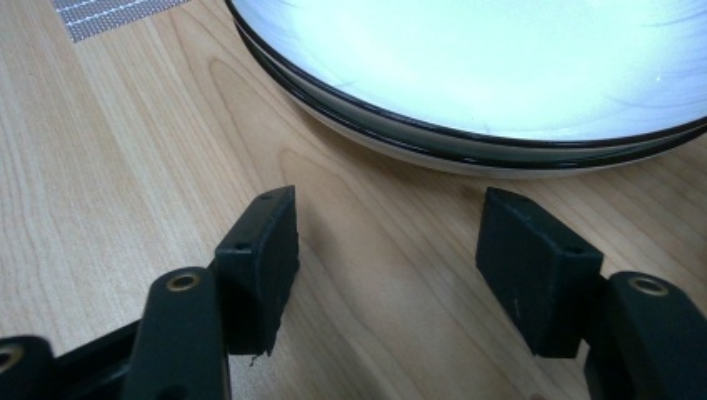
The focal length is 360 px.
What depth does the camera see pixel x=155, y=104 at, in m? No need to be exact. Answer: Around 0.14 m.
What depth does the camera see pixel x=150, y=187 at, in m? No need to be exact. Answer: Around 0.12 m.
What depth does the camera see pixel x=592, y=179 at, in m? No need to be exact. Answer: Around 0.12 m.
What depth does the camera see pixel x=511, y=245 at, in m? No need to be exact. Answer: Around 0.08 m.
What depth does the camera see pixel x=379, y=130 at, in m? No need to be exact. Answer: Around 0.09 m.
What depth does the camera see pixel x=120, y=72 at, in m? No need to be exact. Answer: Around 0.15 m.
